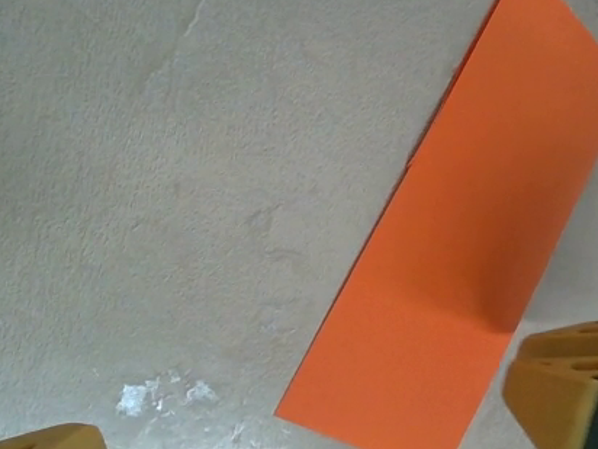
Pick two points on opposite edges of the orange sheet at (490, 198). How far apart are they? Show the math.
Real size ≈ 20.5 cm
Endpoints: (357, 446), (583, 27)
Apparent size = √((583 - 357)² + (446 - 27)²) = 476 px
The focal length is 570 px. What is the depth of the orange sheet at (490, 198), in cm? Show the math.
Depth = focal length × real size / apparent size = 570 × 20.5 / 476 = 24.5 cm
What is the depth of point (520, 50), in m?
0.231
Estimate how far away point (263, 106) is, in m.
0.167
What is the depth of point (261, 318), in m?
0.181
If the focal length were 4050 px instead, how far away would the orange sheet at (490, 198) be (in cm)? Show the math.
Depth = focal length × real size / apparent size = 4050 × 20.5 / 476 = 174.4 cm
